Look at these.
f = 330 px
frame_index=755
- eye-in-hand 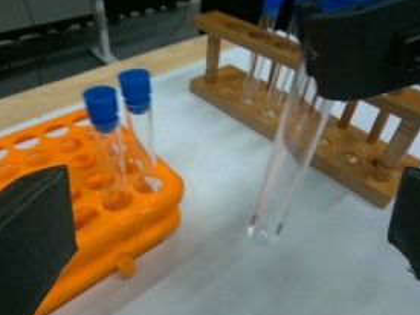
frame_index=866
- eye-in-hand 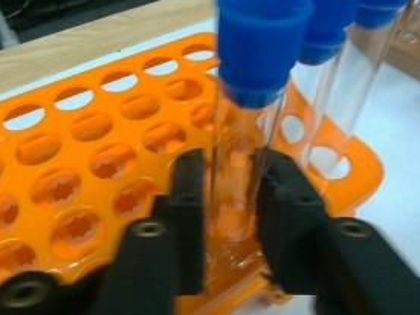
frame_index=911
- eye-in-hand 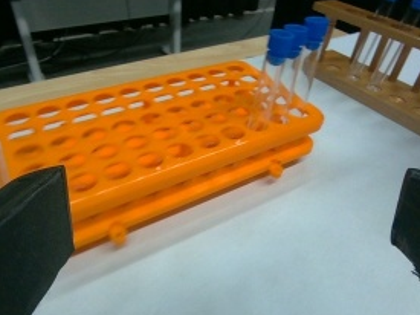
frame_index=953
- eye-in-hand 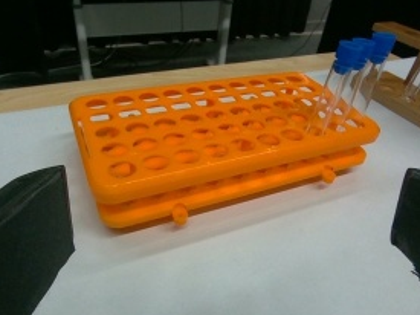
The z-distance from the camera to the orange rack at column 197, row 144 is twenty-four centimetres.
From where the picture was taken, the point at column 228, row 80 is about thirty-three centimetres away.
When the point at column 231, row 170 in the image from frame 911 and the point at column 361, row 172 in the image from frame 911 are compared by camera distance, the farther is the point at column 361, row 172 in the image from frame 911.
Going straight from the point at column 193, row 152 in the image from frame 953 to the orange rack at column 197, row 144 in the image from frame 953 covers one centimetre.
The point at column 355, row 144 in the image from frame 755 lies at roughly thirty-one centimetres from the camera.
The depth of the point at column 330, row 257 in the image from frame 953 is twenty-three centimetres.
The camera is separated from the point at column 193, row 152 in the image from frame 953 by twenty-four centimetres.
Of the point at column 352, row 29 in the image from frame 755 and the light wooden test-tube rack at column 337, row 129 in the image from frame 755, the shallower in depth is the point at column 352, row 29 in the image from frame 755.
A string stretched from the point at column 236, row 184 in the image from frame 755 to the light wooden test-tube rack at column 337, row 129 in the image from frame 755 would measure twelve centimetres.
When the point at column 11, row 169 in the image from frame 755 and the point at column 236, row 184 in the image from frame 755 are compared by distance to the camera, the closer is the point at column 11, row 169 in the image from frame 755.
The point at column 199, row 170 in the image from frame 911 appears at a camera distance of twenty-three centimetres.
